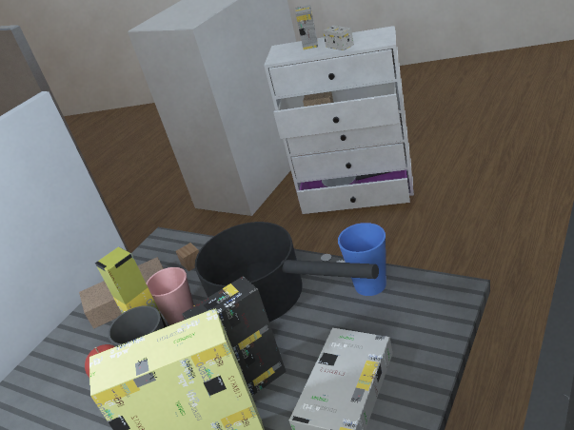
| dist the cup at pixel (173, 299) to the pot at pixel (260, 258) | 7.9 in |
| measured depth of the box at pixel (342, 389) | 31.4 in |
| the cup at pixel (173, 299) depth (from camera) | 38.5 in |
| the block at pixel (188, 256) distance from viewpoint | 44.9 in |
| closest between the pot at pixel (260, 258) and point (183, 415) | point (183, 415) |
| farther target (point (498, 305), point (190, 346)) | point (498, 305) |
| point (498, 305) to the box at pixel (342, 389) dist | 58.0 in |
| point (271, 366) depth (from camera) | 34.3 in |
